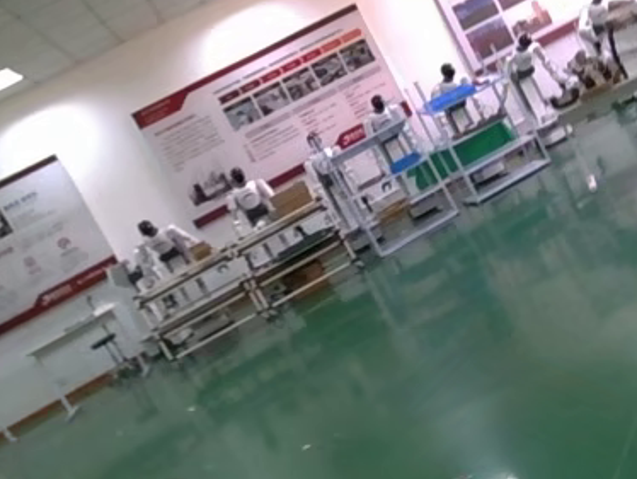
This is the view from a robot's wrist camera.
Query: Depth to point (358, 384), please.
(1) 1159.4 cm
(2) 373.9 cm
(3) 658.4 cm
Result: (2)
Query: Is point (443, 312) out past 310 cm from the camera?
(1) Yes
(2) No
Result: (1)
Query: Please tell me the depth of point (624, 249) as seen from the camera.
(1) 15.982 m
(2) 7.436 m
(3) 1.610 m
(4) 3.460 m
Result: (4)
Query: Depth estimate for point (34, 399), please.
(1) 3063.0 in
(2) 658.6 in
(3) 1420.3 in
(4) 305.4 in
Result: (4)
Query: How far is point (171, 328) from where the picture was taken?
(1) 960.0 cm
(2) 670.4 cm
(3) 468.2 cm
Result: (2)
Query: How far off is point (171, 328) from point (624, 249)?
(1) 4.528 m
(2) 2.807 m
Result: (1)
